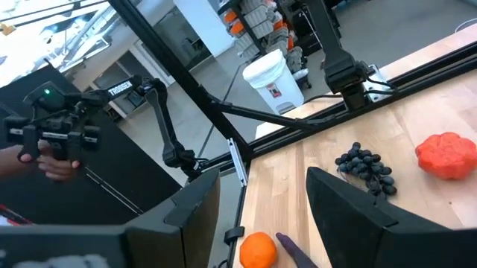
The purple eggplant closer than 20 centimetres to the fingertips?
no
